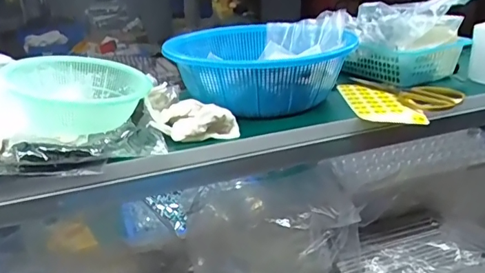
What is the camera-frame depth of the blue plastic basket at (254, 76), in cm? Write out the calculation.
Edges: (161, 48), (356, 48)
True span across the line of sight ≈ 29.4 cm
Span in pixels = 356 − 161 = 195 px
Focal length ≈ 460 px
Depth = focal length × true span ÷ span in pixels = 460 × 29.4 ÷ 195 = 69.4 cm
